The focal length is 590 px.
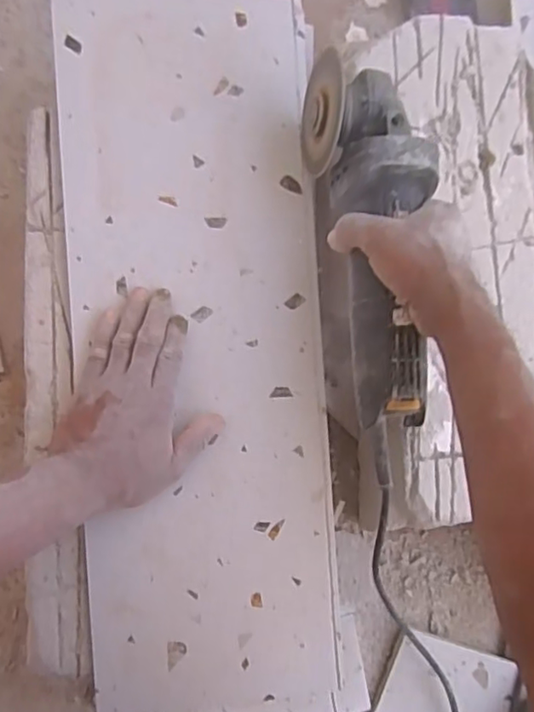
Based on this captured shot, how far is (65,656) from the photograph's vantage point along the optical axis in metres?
0.419

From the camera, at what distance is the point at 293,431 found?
491 mm

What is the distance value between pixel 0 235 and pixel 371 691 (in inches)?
22.92

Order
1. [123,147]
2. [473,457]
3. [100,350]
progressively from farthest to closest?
[123,147], [100,350], [473,457]

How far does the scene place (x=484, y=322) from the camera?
0.403 metres

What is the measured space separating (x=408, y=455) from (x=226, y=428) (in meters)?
0.168

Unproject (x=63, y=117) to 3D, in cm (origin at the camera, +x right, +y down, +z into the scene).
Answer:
(-16.3, -18.0, 49.4)

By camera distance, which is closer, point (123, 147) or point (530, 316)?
point (123, 147)

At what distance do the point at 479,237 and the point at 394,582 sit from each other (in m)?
0.344

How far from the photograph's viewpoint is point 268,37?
1.809 ft

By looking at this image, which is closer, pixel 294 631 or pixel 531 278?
pixel 294 631

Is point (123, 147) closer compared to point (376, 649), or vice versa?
point (123, 147)

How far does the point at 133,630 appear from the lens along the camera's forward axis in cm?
42.6

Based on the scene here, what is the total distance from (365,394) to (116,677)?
29.8cm

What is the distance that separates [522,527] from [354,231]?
0.242 meters

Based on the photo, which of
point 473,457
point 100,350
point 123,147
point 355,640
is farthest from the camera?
point 355,640

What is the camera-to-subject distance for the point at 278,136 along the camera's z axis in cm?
53.8

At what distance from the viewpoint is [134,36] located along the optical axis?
524 mm

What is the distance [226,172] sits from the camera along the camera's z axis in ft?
1.704

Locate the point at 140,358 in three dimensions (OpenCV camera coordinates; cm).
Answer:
(-9.7, 0.5, 44.4)

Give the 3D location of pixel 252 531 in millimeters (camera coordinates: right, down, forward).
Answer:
(-12, 147, 467)

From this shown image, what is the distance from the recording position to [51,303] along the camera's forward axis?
0.473 meters

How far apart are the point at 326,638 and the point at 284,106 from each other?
447 mm
